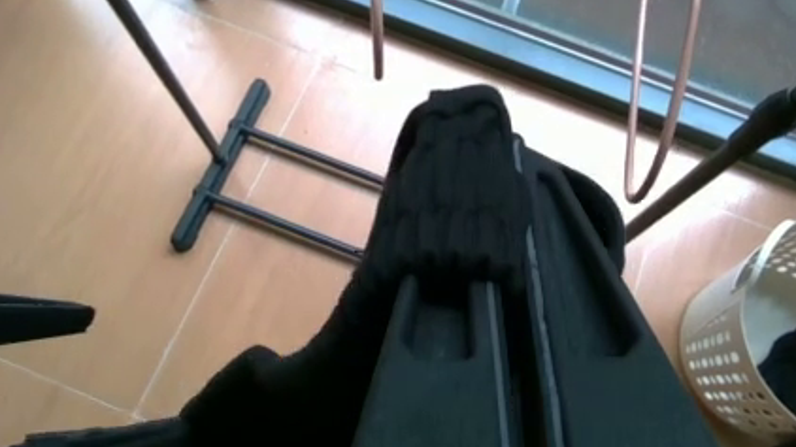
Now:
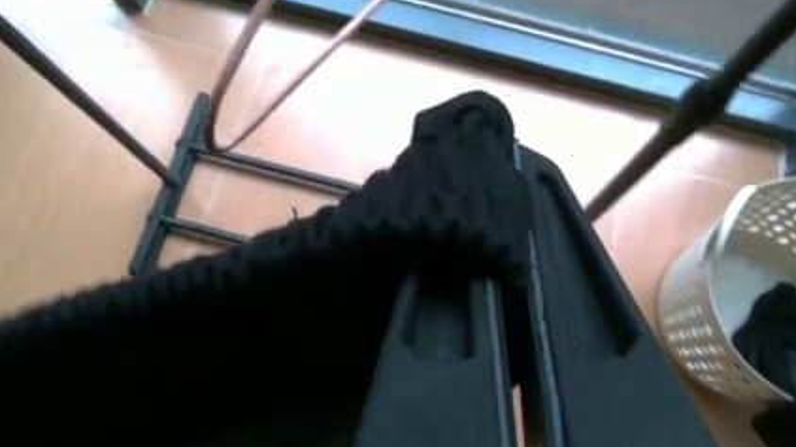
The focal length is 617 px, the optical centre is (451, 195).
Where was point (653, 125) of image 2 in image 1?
[691, 158]
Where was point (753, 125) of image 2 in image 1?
[789, 169]
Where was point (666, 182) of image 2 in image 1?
[698, 215]
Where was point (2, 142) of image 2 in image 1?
[64, 104]
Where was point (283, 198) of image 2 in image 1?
[325, 188]
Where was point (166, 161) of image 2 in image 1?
[219, 139]
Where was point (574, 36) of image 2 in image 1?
[618, 64]
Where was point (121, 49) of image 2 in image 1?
[185, 31]
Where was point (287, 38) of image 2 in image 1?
[343, 36]
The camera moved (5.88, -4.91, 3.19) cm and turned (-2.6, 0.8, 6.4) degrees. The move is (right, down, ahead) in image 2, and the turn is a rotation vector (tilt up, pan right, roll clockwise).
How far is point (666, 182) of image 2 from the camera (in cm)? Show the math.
In image 1: (698, 215)
Lens distortion: small
Without the rotation = (698, 215) rotated by (2.6, -0.8, -6.4) degrees = (687, 160)
Parallax in y = 160 − 182 = -22 px
Pixels from centre = 160 − 195 = -35 px
Depth = (focal length × move down − pixels from centre × move ahead) ÷ parallax = (617 × (-4.91) − (-35) × 3.19) ÷ (-22) = (-3029.47 − (-111.65)) ÷ (-22) = -2917.82 ÷ (-22) = 132.6 cm
